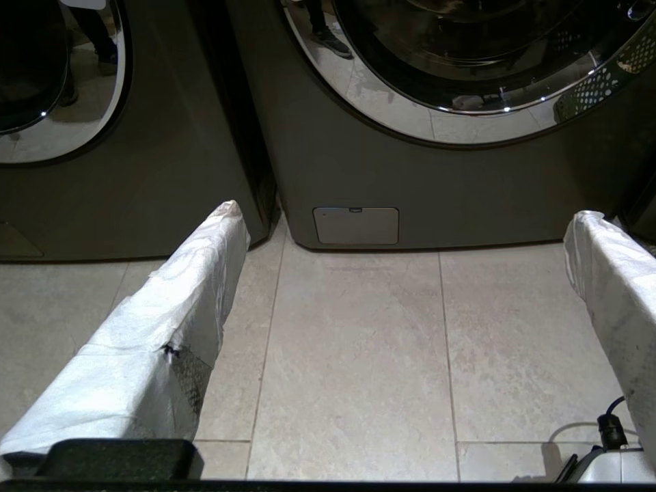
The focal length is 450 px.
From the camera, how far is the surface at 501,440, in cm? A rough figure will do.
68
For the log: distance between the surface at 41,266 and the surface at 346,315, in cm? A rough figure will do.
67
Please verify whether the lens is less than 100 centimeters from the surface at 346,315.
Yep.
